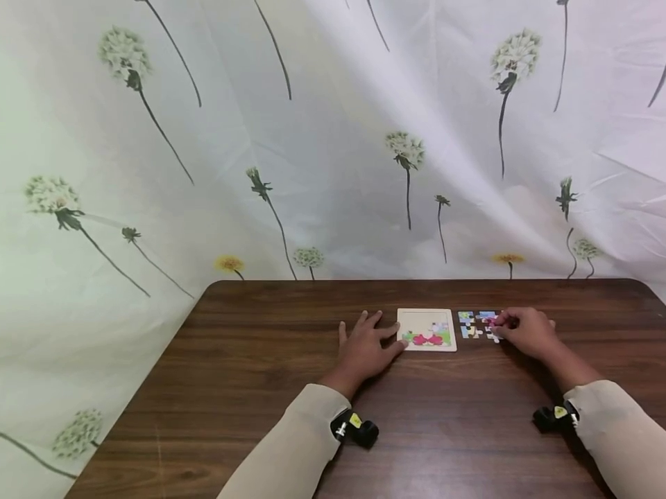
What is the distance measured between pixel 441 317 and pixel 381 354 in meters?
0.172

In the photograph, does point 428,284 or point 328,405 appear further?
point 428,284

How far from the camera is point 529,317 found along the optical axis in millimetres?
530

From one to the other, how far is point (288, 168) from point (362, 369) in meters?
0.403

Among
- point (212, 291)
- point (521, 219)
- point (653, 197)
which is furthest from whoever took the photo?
point (212, 291)

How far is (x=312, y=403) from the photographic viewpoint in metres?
0.465

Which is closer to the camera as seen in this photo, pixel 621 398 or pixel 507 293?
pixel 621 398

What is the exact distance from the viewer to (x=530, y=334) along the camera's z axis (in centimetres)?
50.1

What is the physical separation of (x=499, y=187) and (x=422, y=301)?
299 millimetres

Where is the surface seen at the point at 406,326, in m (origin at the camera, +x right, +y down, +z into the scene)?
(0.143, 0.168, 0.639)

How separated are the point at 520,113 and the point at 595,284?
1.551 ft

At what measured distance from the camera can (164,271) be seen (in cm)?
69.6

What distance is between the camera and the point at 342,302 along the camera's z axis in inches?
28.48

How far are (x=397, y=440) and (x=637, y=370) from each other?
427mm

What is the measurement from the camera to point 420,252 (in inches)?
28.17

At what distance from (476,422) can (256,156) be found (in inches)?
23.54

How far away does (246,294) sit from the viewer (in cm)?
80.3

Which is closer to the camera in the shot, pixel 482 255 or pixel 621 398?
pixel 621 398

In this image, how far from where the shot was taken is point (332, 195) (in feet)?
2.108

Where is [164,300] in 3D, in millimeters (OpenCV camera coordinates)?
(-312, 107, 673)

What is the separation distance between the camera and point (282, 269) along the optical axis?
0.783m

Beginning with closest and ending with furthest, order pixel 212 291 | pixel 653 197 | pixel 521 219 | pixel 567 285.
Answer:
1. pixel 653 197
2. pixel 521 219
3. pixel 567 285
4. pixel 212 291

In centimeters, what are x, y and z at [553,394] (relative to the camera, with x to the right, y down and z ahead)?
(35.2, 26.0, 49.2)
